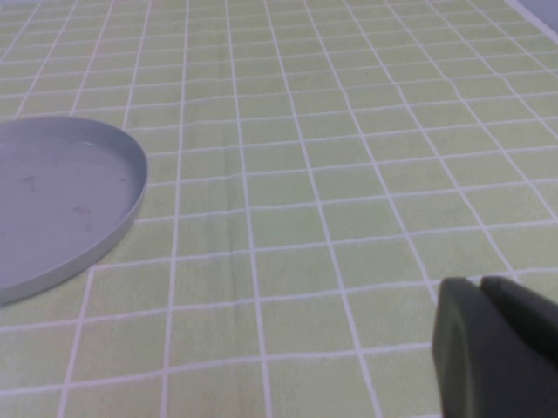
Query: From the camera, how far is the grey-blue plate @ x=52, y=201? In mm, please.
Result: 382
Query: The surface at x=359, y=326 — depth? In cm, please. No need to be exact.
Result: 29
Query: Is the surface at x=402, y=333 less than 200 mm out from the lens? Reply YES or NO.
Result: NO
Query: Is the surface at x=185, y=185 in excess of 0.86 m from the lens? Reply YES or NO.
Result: NO
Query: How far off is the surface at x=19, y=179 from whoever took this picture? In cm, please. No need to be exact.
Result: 40
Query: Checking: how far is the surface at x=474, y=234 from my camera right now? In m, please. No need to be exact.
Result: 0.35
